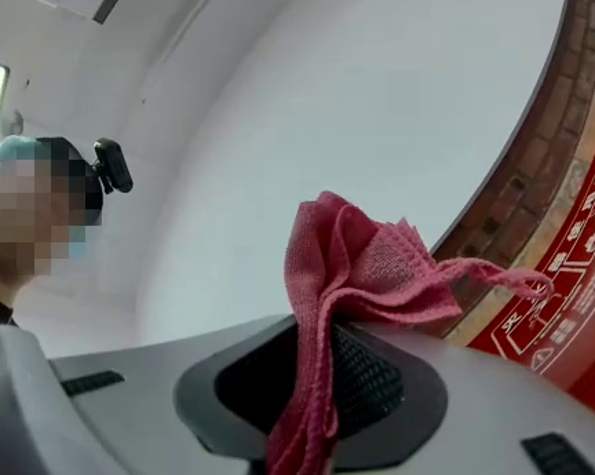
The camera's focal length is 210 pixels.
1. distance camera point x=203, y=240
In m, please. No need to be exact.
0.95 m, roughly.
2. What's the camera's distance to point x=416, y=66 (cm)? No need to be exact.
Estimated at 37 cm.
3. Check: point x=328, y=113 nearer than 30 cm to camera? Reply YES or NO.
NO
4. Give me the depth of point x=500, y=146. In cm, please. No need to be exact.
I'd say 25 cm.
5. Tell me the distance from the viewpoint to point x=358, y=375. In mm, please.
78 mm, roughly.
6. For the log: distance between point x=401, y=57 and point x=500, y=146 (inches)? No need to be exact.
About 15 in apart.
